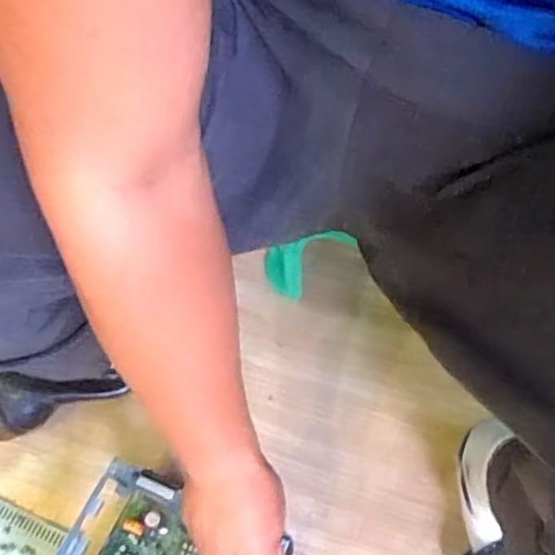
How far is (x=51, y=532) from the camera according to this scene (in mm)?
651

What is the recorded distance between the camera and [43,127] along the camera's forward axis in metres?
0.29

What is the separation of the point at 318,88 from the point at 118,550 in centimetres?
47.3

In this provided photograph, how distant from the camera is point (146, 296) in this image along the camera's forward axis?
32.9 centimetres

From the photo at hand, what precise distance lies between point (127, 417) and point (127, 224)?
0.44 meters

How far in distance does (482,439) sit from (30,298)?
40.6cm

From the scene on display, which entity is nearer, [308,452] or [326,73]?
[326,73]

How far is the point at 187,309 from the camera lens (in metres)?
0.35

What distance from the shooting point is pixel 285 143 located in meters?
0.42

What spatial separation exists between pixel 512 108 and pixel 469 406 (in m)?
0.38

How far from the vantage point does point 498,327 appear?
1.019 ft

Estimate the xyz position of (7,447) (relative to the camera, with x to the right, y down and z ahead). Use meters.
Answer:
(-0.296, 0.190, 0.700)

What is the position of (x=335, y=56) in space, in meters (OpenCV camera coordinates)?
(0.034, -0.121, 0.374)

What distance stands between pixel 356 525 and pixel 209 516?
22.9 centimetres

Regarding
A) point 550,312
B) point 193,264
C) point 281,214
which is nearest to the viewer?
point 550,312

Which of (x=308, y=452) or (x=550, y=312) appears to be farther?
(x=308, y=452)

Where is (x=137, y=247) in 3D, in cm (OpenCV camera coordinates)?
(-6.6, -1.3, 31.6)

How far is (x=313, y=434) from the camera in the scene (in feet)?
2.19

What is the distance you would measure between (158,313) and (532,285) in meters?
0.20

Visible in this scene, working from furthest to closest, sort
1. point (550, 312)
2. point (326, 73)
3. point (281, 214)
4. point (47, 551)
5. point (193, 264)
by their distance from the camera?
point (47, 551), point (281, 214), point (326, 73), point (193, 264), point (550, 312)

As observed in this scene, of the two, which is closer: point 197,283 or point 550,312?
point 550,312

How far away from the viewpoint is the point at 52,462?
69.1 centimetres

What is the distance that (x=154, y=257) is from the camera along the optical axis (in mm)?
325
